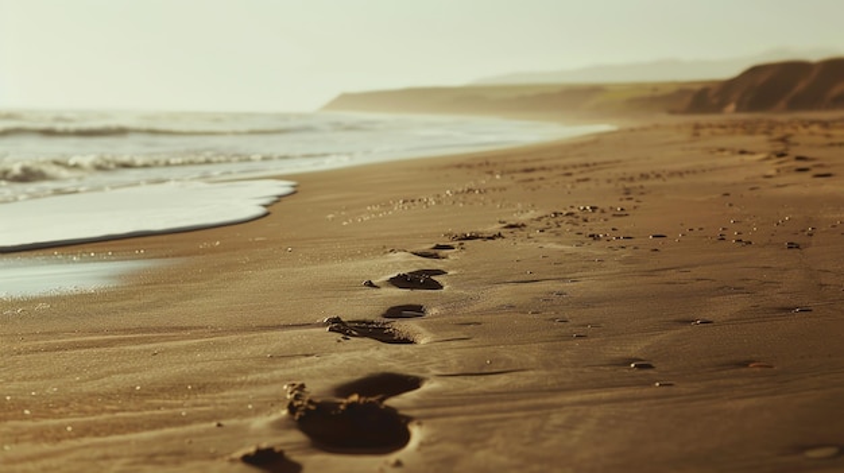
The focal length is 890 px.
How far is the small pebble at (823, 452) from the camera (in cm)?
220.9
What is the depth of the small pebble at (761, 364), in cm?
294.0
